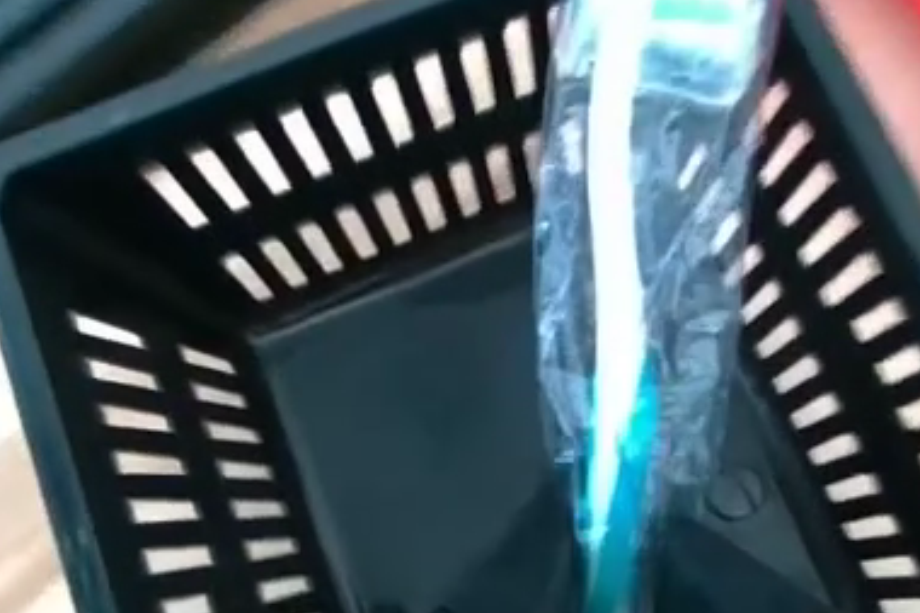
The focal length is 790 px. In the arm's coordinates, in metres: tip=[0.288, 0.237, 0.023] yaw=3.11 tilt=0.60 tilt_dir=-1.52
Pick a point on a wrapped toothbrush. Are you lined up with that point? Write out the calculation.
Wrapped toothbrush: at (625, 287)
Where the gripper would land, going straight down: (614, 551)
Gap right in the image ≈ 0.000 m
Gap up in the image ≈ 0.026 m
Image right, in the arm's axes = (cos(yaw), sin(yaw)) = (cos(3.11), sin(3.11)) = (-1.000, 0.032)
Image up, in the arm's axes = (-sin(yaw), cos(yaw)) = (-0.032, -1.000)
Move = gap right × image right + gap up × image up = 0.000 × (-1.000, 0.032) + 0.026 × (-0.032, -1.000) = (-0.001, -0.026) m
Target = tip + move = (0.288, 0.237) + (-0.001, -0.026) = (0.287, 0.211) m
Length of the move = √((-0.001)² + (-0.026)²) = 0.026 m
Lined up (within 0.02 m)? 0.026 ≥ 0.02, so no
